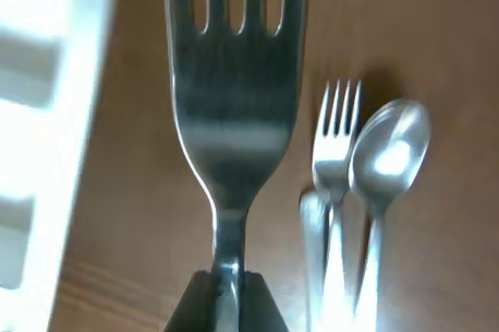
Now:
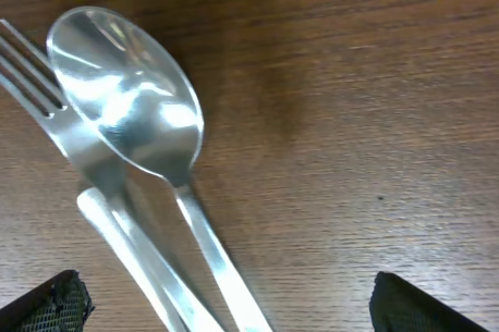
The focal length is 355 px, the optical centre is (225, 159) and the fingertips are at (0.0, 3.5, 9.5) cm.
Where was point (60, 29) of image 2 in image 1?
[393, 112]
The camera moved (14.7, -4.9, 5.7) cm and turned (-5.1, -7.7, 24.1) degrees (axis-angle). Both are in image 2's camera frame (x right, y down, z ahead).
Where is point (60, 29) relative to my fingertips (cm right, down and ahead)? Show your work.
Match in image 1: (393, 112)
Lens distortion: small
Corrected for the turn = (393, 112) rotated by (5.1, 7.7, -24.1) degrees = (414, -6)
Parallax in x = 414 - 60 = 354 px
Pixels from centre = 414 - 225 = 189 px
Depth = (focal length * move right - pixels from centre * move ahead) / parallax = (355 * 14.7 - 189 * 5.7) / 354 = (5218.5 - 1077.3) / 354 = 4141.2 / 354 = 11.7 cm
Right of the camera = (x - centre x) * depth / focal length = (60 - 225) * 11.7 / 355 = -5.4 cm
Down from the camera = (y - centre y) * depth / focal length = (29 - 159) * 11.7 / 355 = -4.3 cm
Offset = (right, down, depth) - fingertips = (-5.4, -4.3, 11.7) - (0.0, 3.5, 9.5) = (-5.4, -7.8, 2.2) cm
Between the fingers? no
